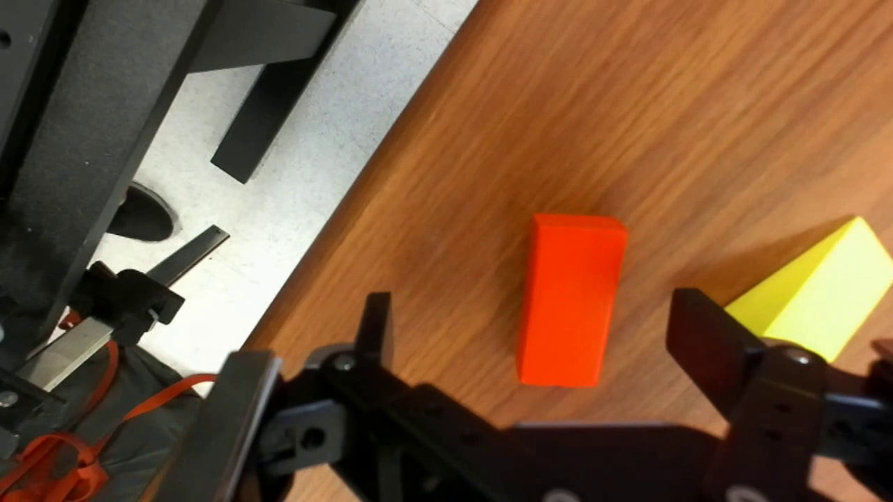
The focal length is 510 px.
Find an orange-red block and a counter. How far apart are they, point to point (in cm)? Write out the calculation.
Orange-red block: pixel (574, 306), depth ≈ 17.5 cm
Counter: pixel (446, 229), depth ≈ 18.2 cm
Gap across the image ≈ 5.1 cm
Depth gap = 18.2 - 17.5 = 0.7 cm
Total distance = sqrt(gap across the image^2 + depth gap^2) = sqrt(5.1^2 + 0.7^2) = 5.1 cm
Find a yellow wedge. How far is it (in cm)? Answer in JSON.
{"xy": [823, 299], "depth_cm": 17.0}
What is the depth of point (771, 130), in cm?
16.6
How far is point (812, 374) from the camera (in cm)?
10.3
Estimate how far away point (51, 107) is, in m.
0.21
